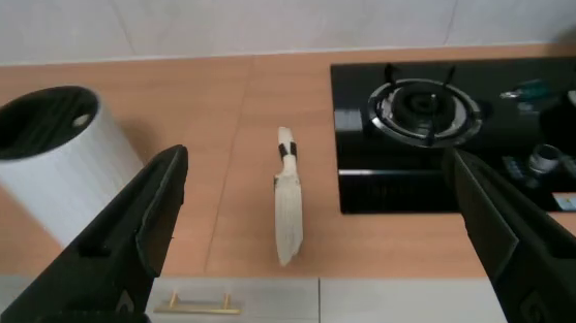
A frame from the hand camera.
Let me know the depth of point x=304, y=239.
18.9 inches

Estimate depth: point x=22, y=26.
32.1 inches

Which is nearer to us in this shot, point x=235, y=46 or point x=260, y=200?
point x=260, y=200

